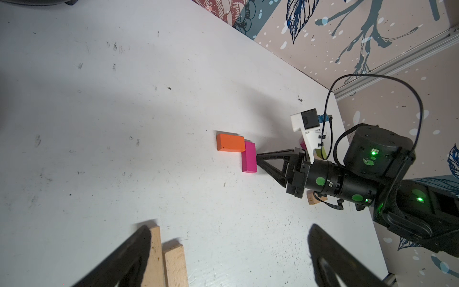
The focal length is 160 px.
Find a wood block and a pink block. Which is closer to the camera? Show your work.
Wood block: at (174, 255), depth: about 21.0 cm
Pink block: at (249, 154), depth: about 33.4 cm
Depths: 21.0 < 33.4
Closer: wood block
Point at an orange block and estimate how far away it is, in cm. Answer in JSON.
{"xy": [228, 142], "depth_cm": 31.2}
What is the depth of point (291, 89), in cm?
55.8
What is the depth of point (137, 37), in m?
0.29
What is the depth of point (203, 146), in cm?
29.6
